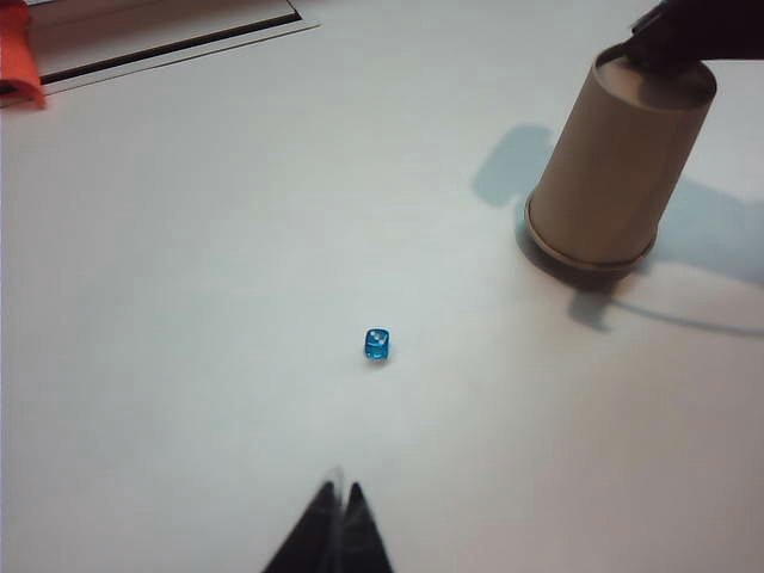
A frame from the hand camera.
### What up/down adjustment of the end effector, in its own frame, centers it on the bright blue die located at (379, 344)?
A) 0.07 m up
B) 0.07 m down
B

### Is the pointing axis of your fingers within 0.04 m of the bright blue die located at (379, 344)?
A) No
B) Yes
A

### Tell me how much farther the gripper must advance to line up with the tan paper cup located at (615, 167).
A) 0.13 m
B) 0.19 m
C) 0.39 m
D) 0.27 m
B

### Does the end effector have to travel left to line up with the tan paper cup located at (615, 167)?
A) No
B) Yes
A

